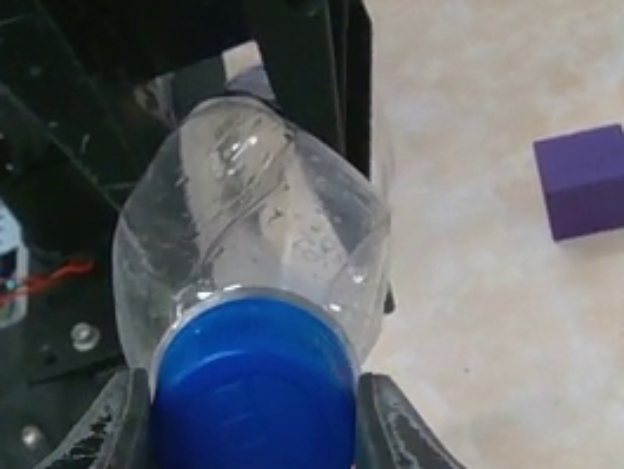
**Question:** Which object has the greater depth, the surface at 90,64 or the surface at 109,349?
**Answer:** The surface at 109,349

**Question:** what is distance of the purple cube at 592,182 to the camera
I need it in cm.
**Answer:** 42.4 cm

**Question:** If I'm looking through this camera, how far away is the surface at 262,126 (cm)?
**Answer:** 19.5 cm

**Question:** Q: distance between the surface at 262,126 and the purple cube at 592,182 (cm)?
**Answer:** 26.2 cm

